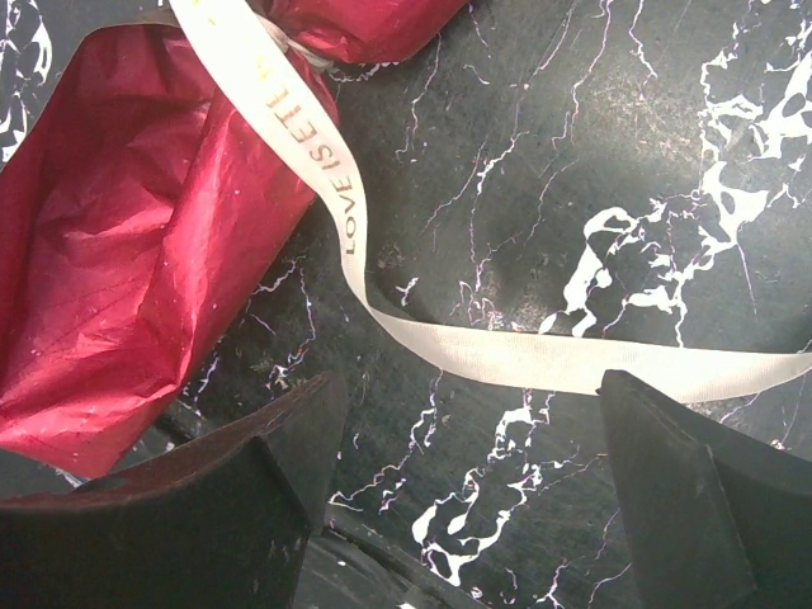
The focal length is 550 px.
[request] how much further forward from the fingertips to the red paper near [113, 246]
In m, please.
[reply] 0.070 m.
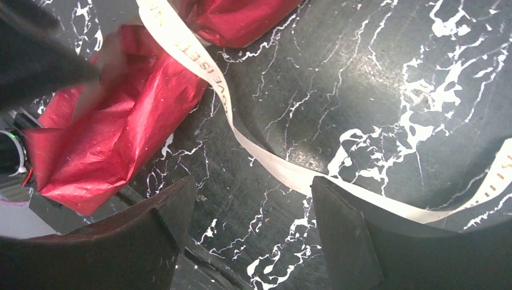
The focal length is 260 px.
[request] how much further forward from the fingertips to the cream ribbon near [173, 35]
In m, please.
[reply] 0.102 m.
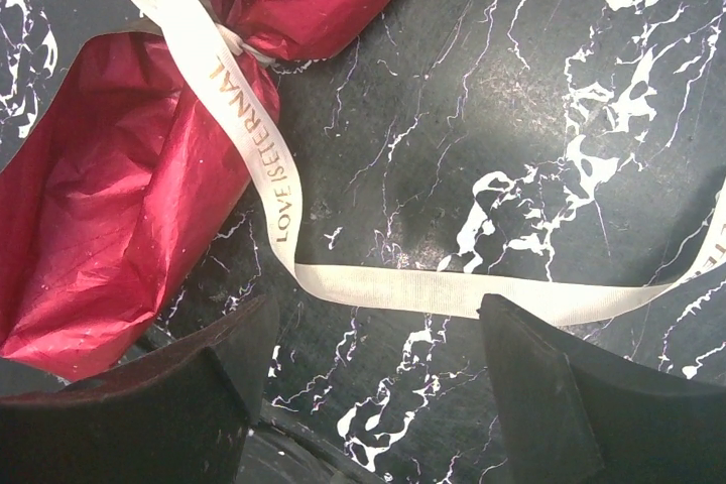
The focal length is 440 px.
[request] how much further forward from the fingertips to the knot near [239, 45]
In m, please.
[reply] 0.123 m.
